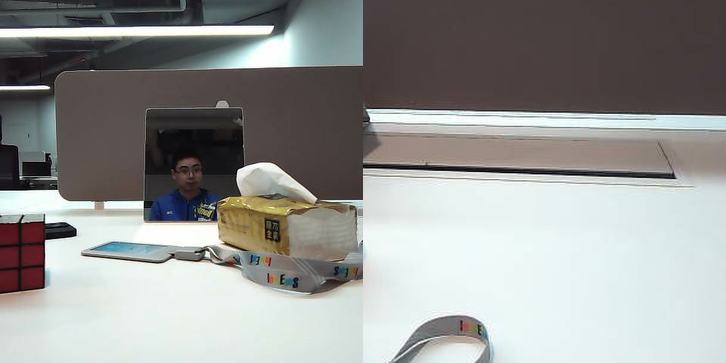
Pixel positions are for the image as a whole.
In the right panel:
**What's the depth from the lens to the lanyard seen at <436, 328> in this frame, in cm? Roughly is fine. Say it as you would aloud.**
thirty-three centimetres

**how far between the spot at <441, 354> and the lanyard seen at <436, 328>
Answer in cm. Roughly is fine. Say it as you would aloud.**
two centimetres

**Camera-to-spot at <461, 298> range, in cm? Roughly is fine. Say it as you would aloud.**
thirty-seven centimetres

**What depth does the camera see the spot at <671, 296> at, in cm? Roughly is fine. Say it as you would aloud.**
thirty-eight centimetres

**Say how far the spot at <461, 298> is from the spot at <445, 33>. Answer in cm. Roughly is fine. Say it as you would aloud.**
thirty-five centimetres

